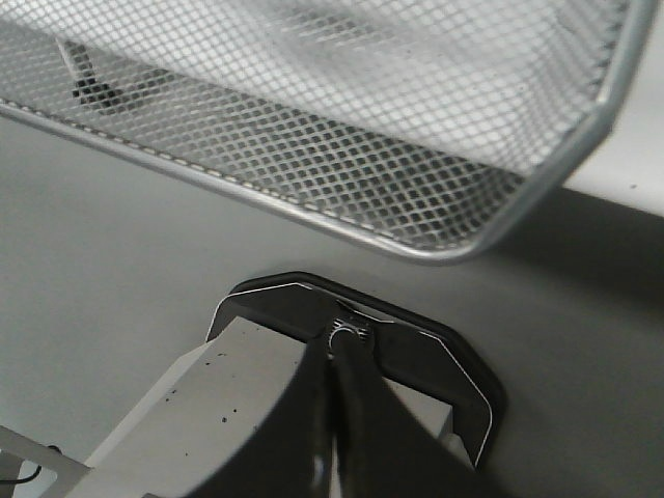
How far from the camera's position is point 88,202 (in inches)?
47.21

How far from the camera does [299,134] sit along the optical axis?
0.215 meters

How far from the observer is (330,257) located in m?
1.011

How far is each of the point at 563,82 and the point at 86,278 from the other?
1.273 m

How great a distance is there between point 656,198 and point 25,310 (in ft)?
4.624

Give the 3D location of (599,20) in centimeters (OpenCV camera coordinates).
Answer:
(5.6, -4.5, 10.7)

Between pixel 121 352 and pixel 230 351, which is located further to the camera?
pixel 121 352

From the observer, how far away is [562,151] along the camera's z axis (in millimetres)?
109

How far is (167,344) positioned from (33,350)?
398mm

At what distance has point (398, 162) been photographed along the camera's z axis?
186 millimetres

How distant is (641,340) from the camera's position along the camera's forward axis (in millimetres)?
839

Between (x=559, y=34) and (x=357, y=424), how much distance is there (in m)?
0.107

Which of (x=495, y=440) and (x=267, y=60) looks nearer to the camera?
(x=267, y=60)

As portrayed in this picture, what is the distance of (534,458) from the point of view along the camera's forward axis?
2.958 ft

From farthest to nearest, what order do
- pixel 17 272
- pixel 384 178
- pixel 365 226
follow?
pixel 17 272, pixel 384 178, pixel 365 226

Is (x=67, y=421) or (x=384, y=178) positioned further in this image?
(x=67, y=421)

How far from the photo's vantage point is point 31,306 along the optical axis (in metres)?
1.277

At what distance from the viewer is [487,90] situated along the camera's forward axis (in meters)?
0.225

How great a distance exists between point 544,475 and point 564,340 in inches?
9.51

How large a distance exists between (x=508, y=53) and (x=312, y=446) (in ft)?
0.665

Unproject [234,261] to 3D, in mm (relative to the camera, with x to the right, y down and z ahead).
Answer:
(-199, 53, 1083)

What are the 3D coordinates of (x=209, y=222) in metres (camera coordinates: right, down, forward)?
(-0.257, -0.031, 1.095)

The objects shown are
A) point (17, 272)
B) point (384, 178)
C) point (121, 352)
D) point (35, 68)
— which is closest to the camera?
point (384, 178)
